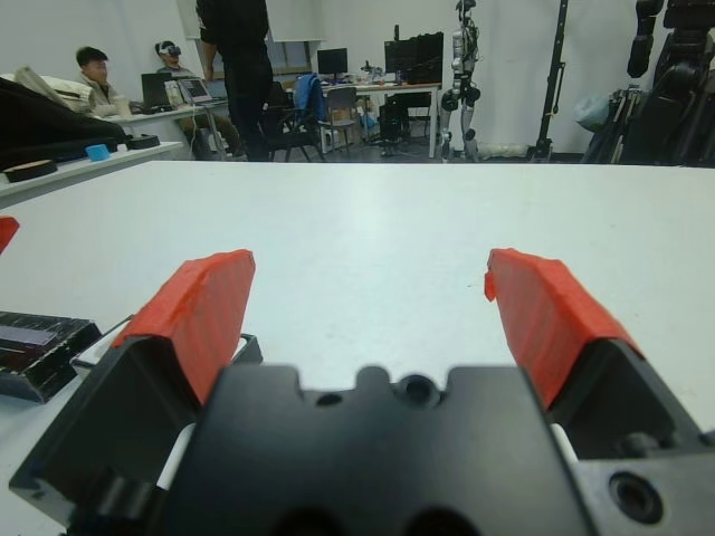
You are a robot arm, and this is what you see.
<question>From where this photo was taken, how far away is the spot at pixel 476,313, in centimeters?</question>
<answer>Estimated at 23.4 centimeters.</answer>
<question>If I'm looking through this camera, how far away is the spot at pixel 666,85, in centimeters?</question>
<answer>Estimated at 102.7 centimeters.</answer>
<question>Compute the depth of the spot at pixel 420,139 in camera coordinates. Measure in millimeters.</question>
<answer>I'd say 2698 millimeters.</answer>
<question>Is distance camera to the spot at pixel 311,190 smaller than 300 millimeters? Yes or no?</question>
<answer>no</answer>
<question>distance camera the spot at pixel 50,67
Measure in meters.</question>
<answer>Somewhere near 2.019 meters.</answer>
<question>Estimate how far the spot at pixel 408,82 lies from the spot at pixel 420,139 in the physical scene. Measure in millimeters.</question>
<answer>Best guess: 415 millimeters.</answer>
